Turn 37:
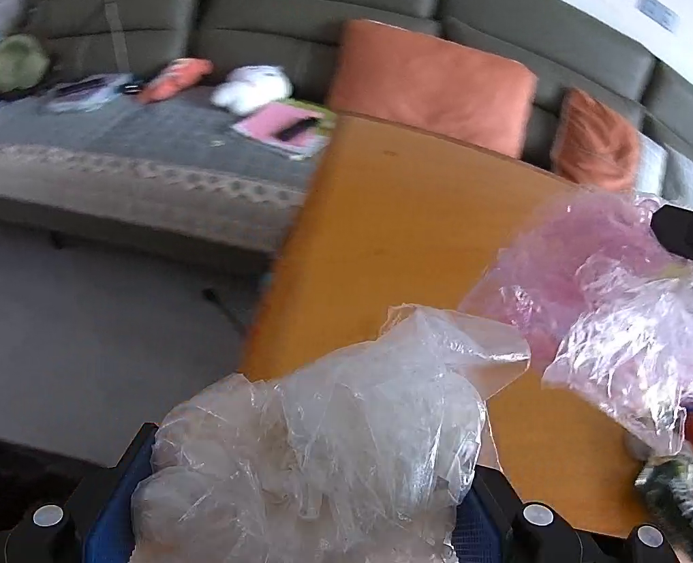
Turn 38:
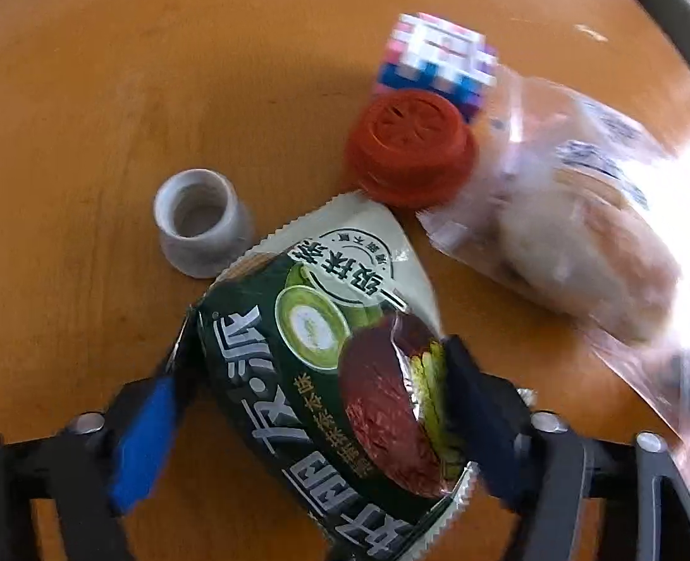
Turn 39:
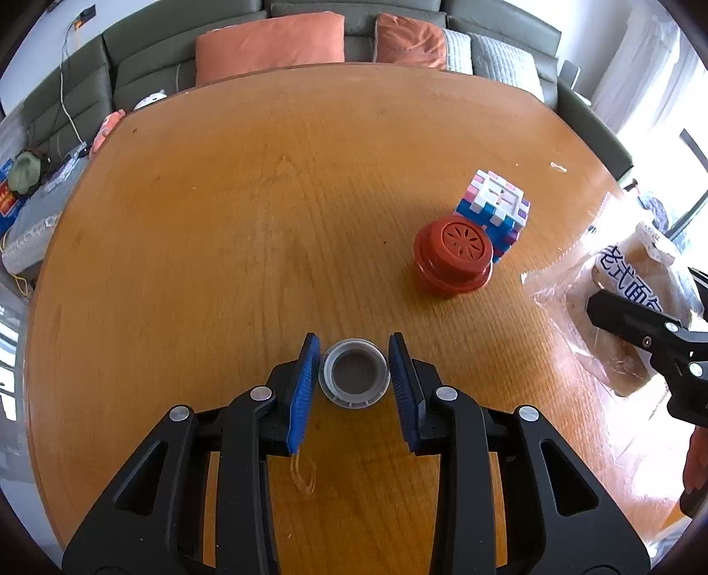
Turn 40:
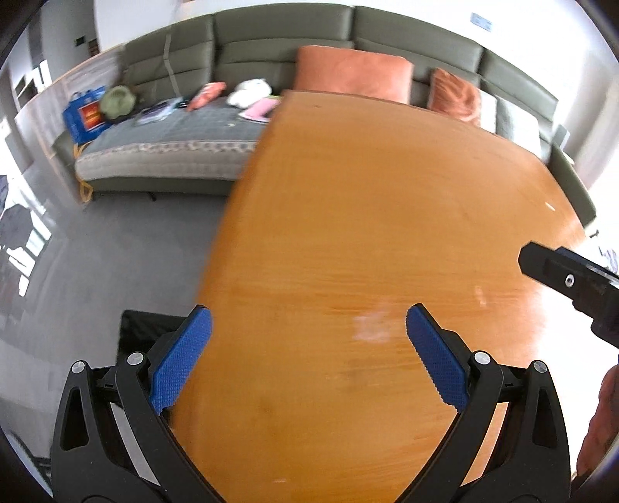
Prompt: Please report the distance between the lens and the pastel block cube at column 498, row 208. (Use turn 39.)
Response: approximately 129 mm

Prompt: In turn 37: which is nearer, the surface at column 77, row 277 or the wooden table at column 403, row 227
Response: the wooden table at column 403, row 227

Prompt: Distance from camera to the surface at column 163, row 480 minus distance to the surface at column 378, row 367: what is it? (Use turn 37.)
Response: approximately -24 mm

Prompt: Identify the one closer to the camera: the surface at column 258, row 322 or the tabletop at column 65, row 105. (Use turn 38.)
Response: the surface at column 258, row 322

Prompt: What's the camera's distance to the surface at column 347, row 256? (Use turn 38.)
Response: approximately 96 mm

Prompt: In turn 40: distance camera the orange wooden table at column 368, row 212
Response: approximately 247 mm

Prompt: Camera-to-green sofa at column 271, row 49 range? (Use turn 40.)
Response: approximately 901 mm

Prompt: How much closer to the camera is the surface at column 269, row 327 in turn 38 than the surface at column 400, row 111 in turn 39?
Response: 155 mm

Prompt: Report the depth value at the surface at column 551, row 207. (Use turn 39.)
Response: approximately 194 mm

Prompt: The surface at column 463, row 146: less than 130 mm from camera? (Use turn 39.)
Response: nope

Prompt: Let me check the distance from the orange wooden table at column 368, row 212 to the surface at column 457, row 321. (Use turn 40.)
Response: approximately 144 mm

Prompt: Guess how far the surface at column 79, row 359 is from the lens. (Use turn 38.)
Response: approximately 106 mm

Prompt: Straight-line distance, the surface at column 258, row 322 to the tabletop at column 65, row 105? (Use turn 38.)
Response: approximately 152 mm

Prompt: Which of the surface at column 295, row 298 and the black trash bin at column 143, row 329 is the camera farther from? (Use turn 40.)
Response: the black trash bin at column 143, row 329

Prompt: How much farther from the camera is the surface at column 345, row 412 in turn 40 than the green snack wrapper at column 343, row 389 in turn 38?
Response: 58 mm

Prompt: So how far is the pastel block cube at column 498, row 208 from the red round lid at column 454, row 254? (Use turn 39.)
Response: approximately 40 mm

